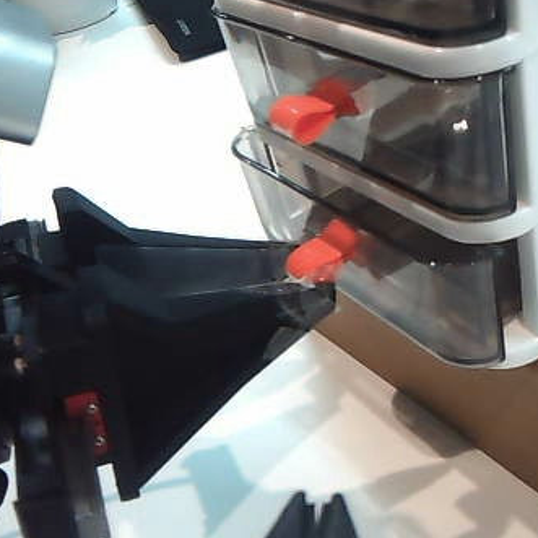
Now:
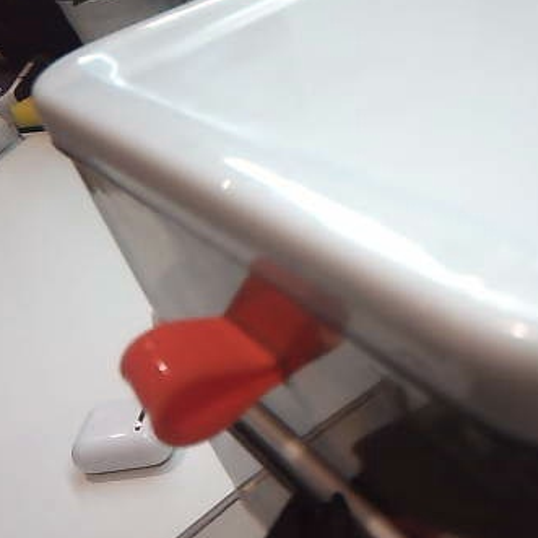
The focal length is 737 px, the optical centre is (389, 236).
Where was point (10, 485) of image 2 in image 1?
hidden
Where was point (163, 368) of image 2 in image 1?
moved
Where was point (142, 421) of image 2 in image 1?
hidden
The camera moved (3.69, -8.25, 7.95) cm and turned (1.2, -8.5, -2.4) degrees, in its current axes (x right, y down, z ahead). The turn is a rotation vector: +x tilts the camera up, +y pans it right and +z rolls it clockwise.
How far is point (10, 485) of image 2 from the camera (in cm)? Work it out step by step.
Same point in image 1: hidden, so can't triangulate
Depth ≈ 40.5 cm
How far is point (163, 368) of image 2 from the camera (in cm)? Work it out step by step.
Same point in image 1: it moved, so can't triangulate
Depth ≈ 8.9 cm
